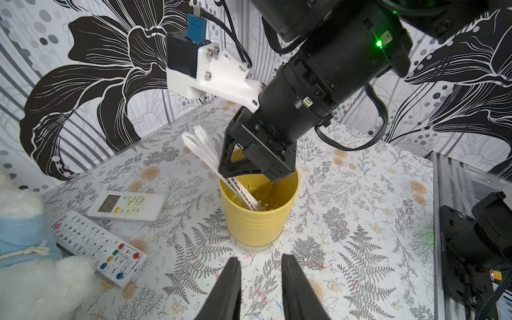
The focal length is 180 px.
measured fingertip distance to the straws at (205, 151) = 15.0 cm
